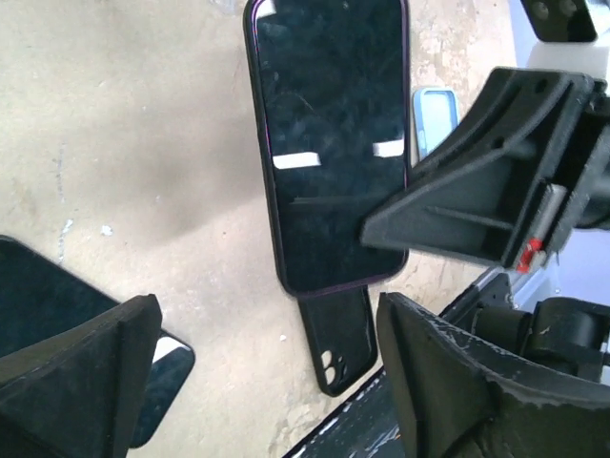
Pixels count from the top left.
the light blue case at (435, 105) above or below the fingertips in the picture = above
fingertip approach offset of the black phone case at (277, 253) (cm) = 5
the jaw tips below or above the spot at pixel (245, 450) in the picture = above
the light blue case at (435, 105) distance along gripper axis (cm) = 34
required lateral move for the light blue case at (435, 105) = right
